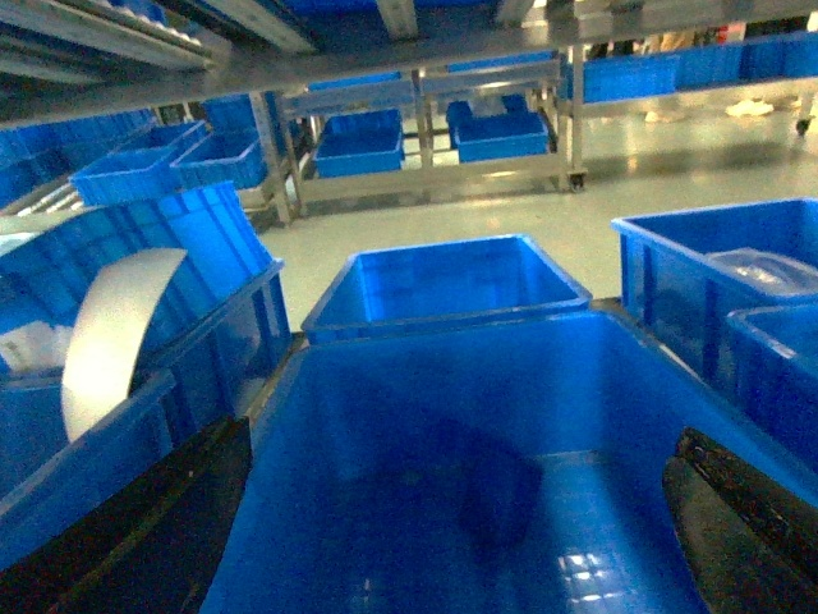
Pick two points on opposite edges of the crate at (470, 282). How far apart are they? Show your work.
Real span ≈ 32.1 cm
Edges: (319, 301), (564, 271)
Span in pixels = √((564 − 319)² + (301 − 271)²) = 247 px
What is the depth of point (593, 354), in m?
0.52
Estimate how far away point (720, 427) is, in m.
0.33
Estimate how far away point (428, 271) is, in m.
0.95
